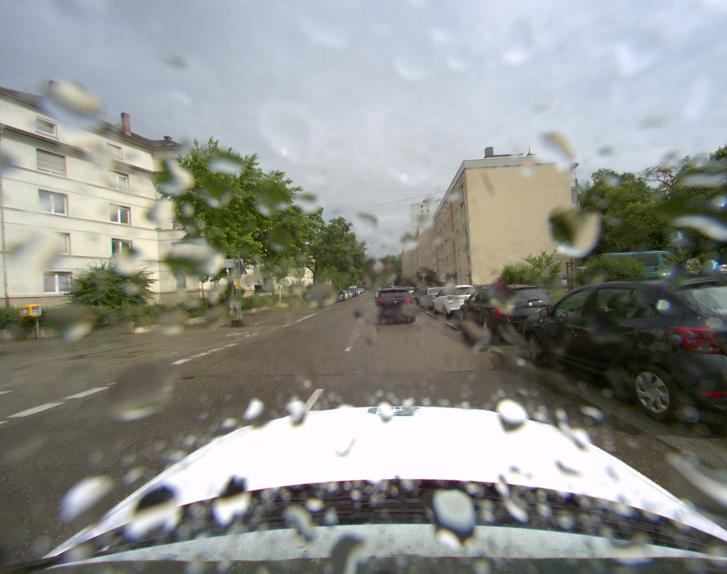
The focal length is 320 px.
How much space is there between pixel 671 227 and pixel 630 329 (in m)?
9.32

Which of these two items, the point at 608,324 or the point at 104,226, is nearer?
the point at 608,324

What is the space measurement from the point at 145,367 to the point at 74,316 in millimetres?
10263

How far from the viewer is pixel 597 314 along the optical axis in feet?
14.1

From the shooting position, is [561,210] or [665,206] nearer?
[665,206]

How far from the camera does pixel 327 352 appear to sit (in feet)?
25.5

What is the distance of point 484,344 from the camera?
7.86 m

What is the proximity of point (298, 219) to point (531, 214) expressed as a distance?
29056 millimetres

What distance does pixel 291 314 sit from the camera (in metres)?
23.1

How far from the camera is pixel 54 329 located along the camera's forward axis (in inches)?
559

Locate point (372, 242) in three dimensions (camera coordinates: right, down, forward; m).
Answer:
(1.86, -7.91, 56.71)

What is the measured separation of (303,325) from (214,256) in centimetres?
742

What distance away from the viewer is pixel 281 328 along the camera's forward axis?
45.1 ft

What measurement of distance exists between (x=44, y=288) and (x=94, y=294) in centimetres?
1172

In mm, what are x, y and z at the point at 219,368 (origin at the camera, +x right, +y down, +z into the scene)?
(-2861, 1612, 6641)

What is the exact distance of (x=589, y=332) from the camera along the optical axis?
4.10 metres

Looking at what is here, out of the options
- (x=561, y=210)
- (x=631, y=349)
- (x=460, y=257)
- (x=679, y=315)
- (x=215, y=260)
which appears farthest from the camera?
(x=460, y=257)

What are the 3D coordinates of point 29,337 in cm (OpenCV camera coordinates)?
(-1361, 202, 1423)

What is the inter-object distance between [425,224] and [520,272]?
174 feet

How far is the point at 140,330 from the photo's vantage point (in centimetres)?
1445

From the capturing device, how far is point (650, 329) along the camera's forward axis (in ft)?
10.3

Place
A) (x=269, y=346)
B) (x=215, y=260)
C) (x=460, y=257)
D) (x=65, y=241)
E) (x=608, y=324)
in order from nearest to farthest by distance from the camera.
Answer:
(x=608, y=324) < (x=269, y=346) < (x=215, y=260) < (x=65, y=241) < (x=460, y=257)
